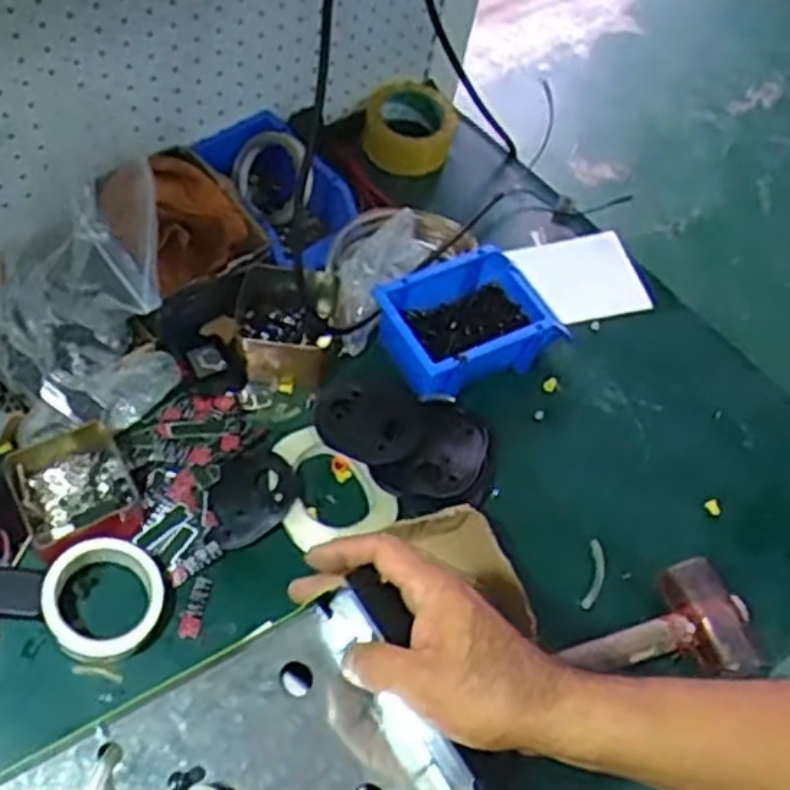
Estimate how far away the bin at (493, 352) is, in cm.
86.9
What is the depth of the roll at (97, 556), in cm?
71.9
